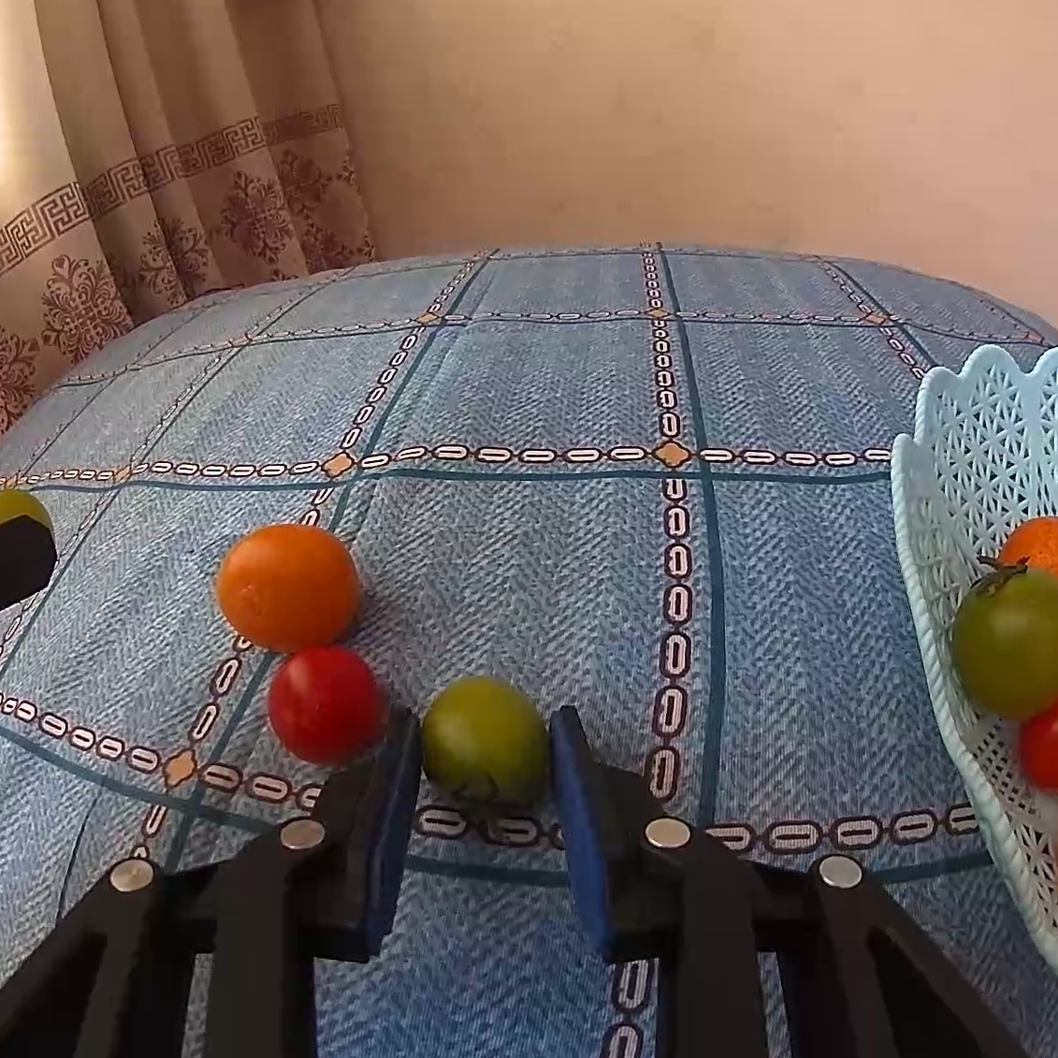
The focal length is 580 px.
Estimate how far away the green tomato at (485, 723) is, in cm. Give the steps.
Real size ≈ 2.7 cm
Opposite edges: (485, 676), (485, 804)
Apparent size = 804 − 676 = 128 px
Depth = focal length × real size ÷ apparent size = 580 × 2.7 ÷ 128 = 12.2 cm
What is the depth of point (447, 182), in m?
0.889
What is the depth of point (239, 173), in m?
0.586
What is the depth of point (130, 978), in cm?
4.6
